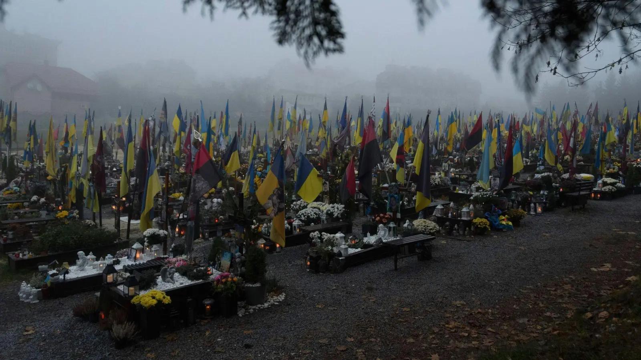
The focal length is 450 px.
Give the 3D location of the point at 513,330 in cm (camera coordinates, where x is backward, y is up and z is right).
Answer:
(-727, -245, 313)

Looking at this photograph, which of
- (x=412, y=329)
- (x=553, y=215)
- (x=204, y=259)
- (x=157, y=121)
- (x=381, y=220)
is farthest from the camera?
(x=157, y=121)

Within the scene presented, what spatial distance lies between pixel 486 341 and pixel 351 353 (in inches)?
82.4

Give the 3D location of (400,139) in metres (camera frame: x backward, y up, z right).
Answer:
(-19.17, 1.76, 3.40)

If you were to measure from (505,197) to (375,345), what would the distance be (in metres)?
15.2

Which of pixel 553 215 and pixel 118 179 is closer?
pixel 553 215

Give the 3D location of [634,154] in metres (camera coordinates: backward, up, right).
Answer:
(-40.53, 2.30, 28.39)

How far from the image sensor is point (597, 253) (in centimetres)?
1232

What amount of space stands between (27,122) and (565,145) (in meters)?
78.0

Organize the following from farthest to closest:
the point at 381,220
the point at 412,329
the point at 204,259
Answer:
1. the point at 381,220
2. the point at 204,259
3. the point at 412,329

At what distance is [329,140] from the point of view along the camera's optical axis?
36938mm

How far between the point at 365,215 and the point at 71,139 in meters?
22.3

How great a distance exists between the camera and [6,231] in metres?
14.1

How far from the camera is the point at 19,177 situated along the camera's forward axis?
26.4 m

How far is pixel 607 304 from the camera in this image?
7703mm

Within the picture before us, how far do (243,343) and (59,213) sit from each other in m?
11.5

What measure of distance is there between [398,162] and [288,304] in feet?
32.4

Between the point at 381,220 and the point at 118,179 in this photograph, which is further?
the point at 118,179

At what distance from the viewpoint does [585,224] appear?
16625 mm

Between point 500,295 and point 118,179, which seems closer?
point 500,295

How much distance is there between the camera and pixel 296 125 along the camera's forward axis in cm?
4562

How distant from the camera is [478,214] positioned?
16.2 m

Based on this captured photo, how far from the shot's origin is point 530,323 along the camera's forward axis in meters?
7.54
